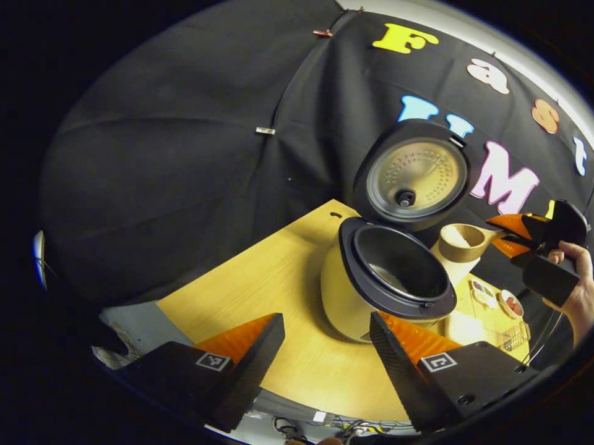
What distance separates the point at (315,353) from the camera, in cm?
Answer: 26.1 cm
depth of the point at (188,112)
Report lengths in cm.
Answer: 47.0 cm
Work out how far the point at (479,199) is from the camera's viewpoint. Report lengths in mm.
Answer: 567 mm
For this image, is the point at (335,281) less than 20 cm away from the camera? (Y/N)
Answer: N
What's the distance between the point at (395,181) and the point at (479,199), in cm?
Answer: 62.6 cm
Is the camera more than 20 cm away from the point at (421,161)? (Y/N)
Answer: Y
